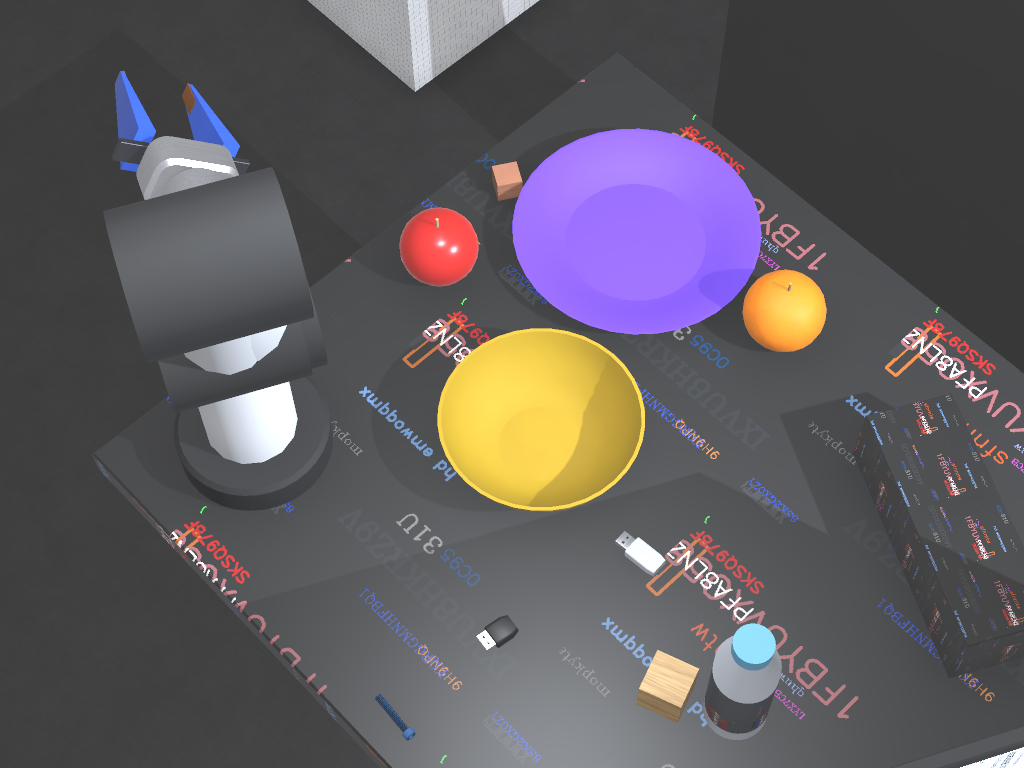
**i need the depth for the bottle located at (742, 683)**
about 1.29 metres

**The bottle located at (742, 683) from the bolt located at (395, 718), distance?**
about 0.27 metres

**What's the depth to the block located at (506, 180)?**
about 1.61 metres

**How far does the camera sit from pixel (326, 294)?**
about 1.58 metres

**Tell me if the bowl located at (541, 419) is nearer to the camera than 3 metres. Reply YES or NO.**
YES

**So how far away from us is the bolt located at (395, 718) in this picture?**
about 1.38 metres

